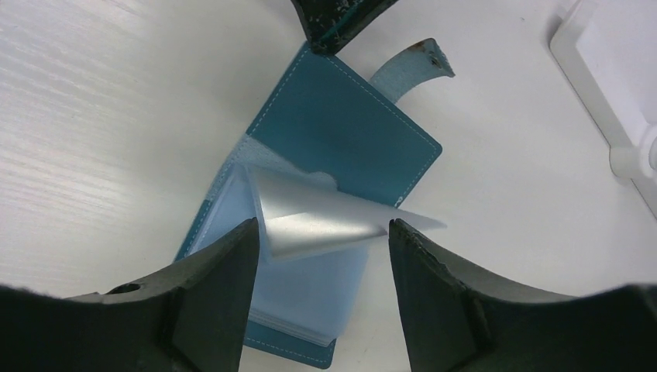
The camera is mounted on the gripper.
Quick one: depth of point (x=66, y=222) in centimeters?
Approx. 15.2 cm
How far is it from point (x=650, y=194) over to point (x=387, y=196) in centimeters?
Approx. 36.6 cm
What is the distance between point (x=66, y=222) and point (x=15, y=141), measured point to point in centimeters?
Approx. 3.9 cm
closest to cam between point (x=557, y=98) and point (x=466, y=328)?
Point (x=466, y=328)
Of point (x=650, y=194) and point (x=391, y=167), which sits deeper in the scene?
Point (x=650, y=194)
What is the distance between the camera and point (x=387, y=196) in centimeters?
Approx. 19.9 cm
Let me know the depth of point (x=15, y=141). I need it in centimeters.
Approx. 14.1 cm
